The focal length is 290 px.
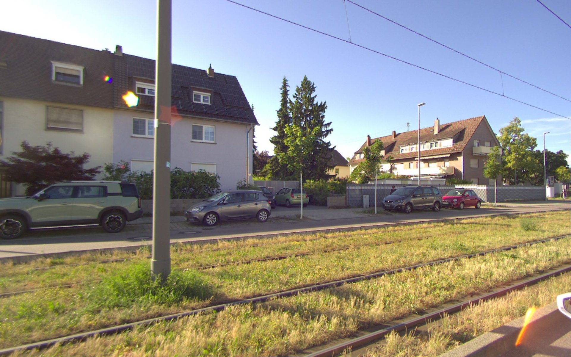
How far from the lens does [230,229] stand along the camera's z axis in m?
11.0

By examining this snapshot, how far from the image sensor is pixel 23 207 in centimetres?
933

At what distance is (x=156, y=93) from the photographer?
4144 mm

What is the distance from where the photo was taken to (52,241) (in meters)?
8.67

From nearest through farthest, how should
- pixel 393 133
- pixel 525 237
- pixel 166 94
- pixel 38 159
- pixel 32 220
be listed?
pixel 166 94 < pixel 525 237 < pixel 32 220 < pixel 38 159 < pixel 393 133

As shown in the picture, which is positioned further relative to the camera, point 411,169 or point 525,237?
point 411,169

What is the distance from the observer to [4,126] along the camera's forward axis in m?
16.4

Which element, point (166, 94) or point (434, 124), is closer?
point (166, 94)

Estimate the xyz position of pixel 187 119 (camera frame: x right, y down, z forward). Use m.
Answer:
(-7.42, -4.36, 21.60)

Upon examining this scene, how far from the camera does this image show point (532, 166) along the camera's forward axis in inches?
2078

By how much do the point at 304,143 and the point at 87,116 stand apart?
14110 millimetres

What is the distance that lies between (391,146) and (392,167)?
418 centimetres

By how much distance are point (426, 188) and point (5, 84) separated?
2651cm

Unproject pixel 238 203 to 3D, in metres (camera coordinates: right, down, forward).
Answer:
(-2.24, 0.98, 13.23)

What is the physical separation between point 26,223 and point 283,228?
8.46 m

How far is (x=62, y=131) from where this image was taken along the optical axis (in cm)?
1778

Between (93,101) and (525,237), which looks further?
(93,101)

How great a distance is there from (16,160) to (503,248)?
20.3 meters

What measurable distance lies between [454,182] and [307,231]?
32.2 m

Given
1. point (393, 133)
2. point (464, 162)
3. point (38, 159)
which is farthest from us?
point (393, 133)

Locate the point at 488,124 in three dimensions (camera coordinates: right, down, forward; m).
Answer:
(30.19, -8.11, 44.12)

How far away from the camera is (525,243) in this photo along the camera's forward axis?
7.57m

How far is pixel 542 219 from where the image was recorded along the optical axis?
41.7ft
